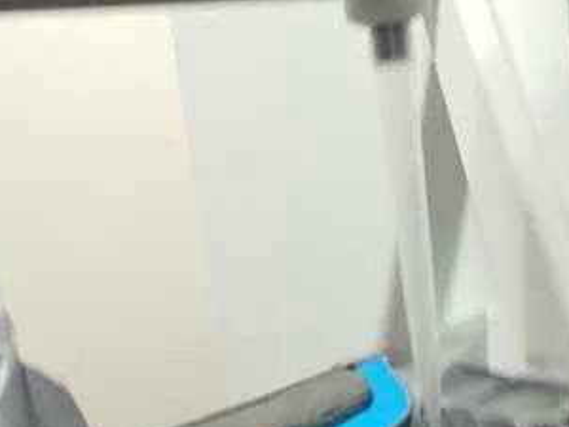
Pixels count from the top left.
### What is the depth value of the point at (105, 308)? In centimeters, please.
93.6 cm

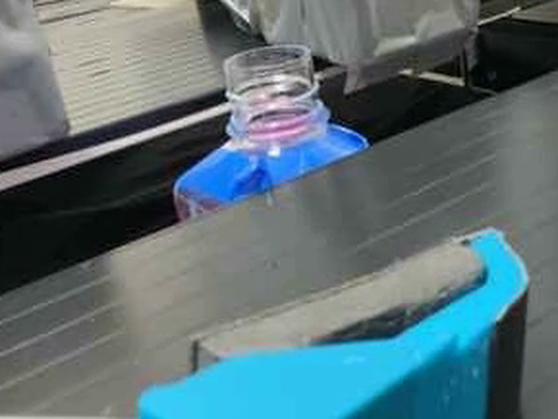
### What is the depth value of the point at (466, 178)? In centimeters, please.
26.7 cm

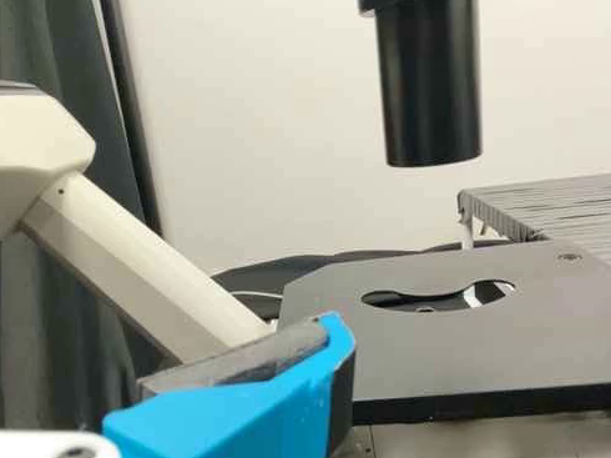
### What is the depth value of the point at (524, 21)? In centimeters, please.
110.6 cm

